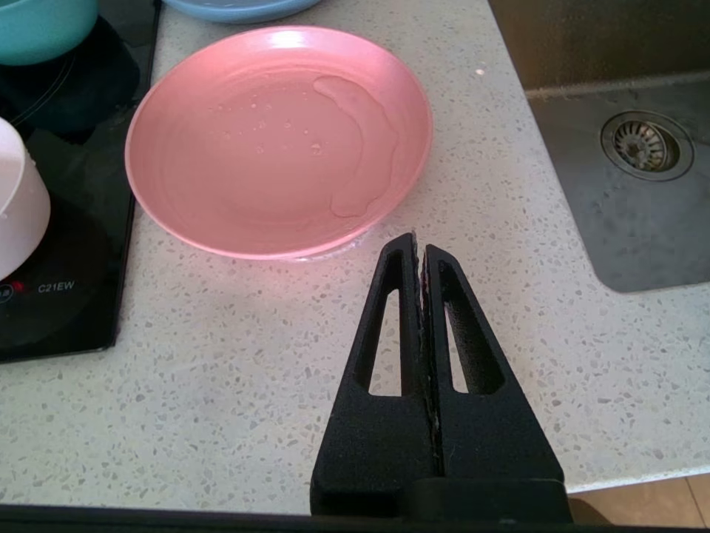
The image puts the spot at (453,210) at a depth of 12.5 inches.
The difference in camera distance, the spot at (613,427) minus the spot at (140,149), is -3.3 inches.
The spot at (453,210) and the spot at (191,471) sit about 8.6 inches from each other.
